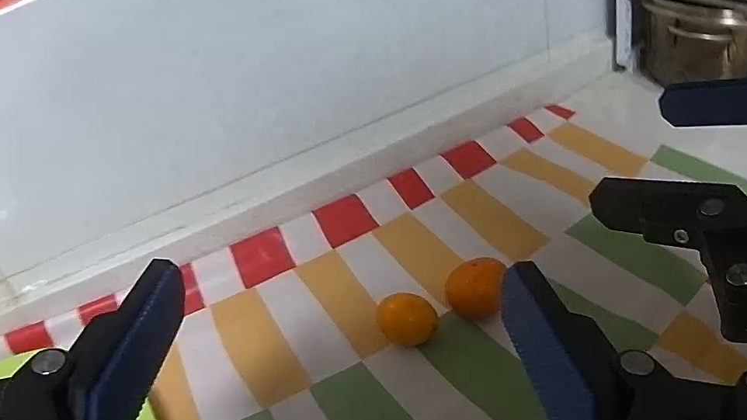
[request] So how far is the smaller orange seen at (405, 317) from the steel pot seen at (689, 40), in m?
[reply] Just about 0.450 meters.
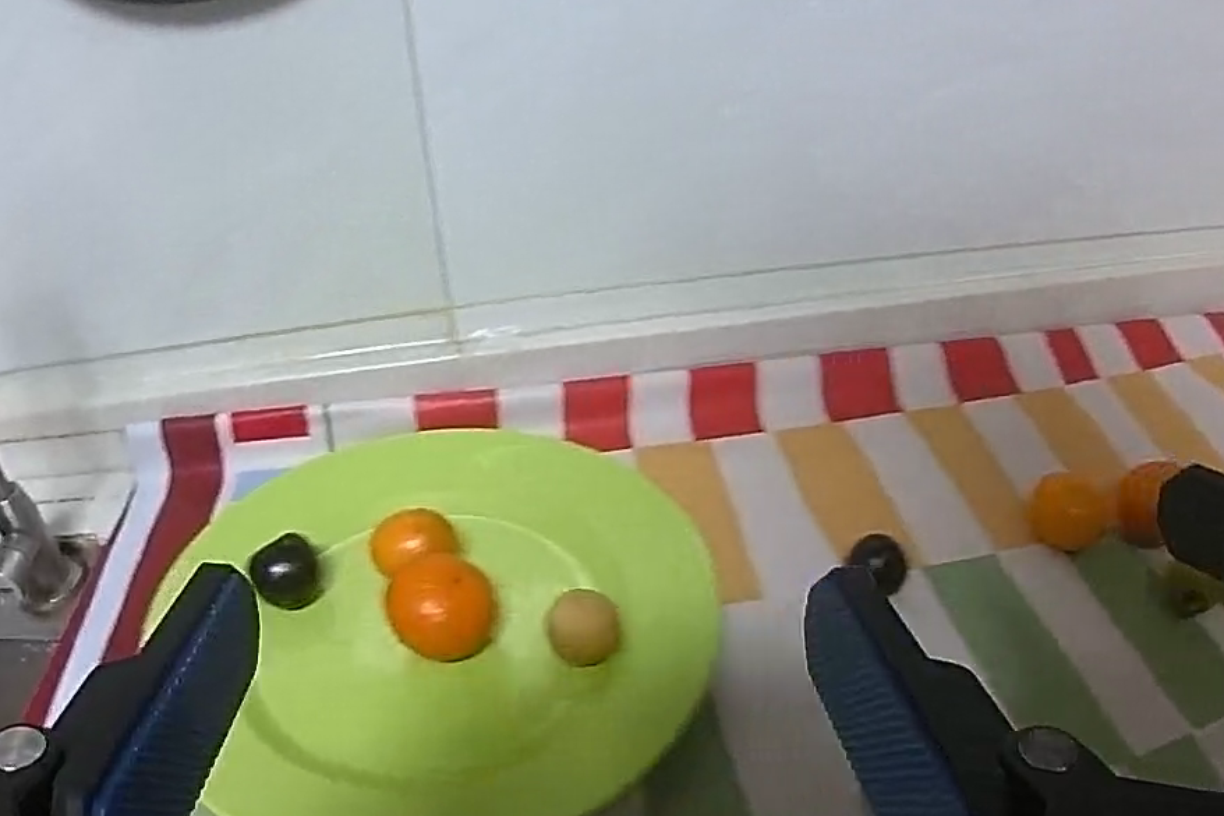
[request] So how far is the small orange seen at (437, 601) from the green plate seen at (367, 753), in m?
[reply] Just about 0.059 meters.
